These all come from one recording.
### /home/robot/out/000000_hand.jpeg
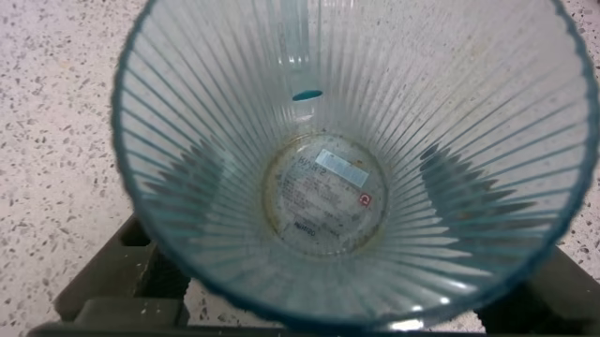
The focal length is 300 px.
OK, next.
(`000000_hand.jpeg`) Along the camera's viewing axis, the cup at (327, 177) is 0.148m out.
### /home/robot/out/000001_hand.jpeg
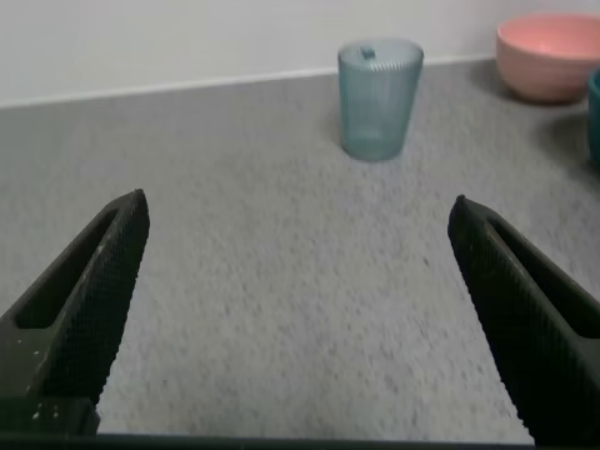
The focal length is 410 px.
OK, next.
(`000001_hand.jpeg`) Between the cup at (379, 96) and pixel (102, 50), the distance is 0.452m.
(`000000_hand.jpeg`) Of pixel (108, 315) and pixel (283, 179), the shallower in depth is pixel (108, 315).
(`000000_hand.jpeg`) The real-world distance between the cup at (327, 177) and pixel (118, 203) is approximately 0.112m.
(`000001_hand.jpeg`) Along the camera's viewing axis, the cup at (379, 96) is 0.402m out.
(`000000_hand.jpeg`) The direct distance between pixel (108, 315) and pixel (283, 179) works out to 0.098m.
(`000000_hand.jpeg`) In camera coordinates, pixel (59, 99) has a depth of 0.183m.
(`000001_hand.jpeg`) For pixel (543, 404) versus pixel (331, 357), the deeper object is pixel (331, 357).
